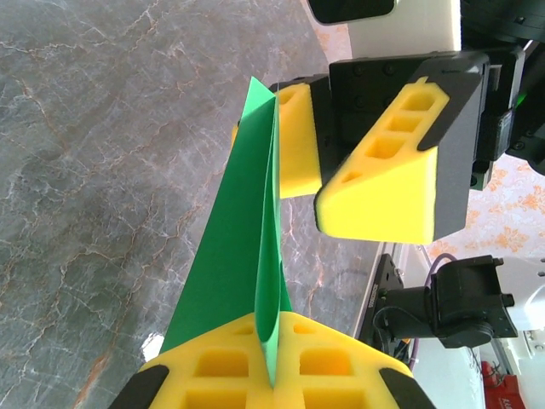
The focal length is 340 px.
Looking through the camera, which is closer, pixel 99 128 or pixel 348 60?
pixel 348 60

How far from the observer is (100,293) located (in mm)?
174

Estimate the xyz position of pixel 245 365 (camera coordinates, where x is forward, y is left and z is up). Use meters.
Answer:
(0.068, 0.005, -0.033)

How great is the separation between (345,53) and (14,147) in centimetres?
57.8

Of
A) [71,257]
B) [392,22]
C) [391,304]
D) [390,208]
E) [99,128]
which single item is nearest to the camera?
[390,208]

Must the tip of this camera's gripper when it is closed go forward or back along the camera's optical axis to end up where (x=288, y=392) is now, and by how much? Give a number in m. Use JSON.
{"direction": "back", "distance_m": 0.038}

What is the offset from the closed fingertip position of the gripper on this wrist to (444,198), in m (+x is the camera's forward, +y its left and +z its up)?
(0.018, -0.058, 0.037)

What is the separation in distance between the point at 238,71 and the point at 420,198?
277 mm

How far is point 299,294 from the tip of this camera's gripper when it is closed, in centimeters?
23.0

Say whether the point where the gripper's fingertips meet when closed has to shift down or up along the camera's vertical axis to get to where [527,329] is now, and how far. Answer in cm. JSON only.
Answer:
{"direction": "down", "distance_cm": 8.8}

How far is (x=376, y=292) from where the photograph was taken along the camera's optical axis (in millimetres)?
448

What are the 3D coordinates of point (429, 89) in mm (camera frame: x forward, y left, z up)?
(117, -57, 41)

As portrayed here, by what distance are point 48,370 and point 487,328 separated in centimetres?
37.9

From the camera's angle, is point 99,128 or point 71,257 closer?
point 71,257

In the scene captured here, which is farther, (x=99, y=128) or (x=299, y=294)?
(x=299, y=294)

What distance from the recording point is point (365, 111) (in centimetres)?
16.7

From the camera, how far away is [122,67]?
0.22 m

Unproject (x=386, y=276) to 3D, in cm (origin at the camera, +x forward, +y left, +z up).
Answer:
(48.7, -17.2, -10.4)

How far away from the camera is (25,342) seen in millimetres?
144

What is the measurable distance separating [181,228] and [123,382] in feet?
0.31

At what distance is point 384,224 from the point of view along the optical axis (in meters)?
0.11

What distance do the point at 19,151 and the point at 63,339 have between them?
0.09 meters

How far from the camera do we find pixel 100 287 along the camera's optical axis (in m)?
0.17

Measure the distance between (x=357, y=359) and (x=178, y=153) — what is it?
0.675 ft

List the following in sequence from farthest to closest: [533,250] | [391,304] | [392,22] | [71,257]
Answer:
[533,250] → [391,304] → [71,257] → [392,22]

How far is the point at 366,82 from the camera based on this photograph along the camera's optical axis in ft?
0.52

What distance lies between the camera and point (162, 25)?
263mm
